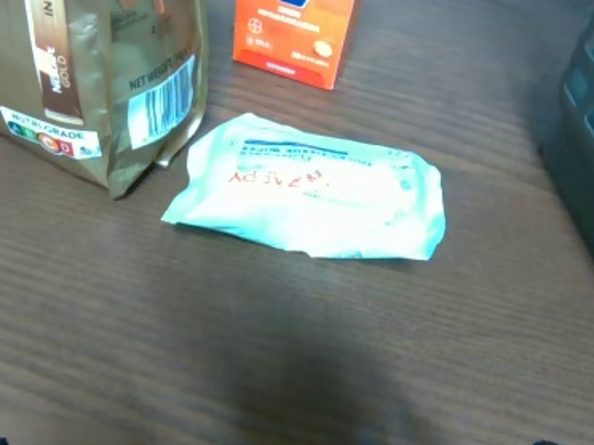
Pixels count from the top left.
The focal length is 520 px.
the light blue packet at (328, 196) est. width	2 in
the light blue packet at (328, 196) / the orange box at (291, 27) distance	5 in
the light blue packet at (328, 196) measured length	5 in
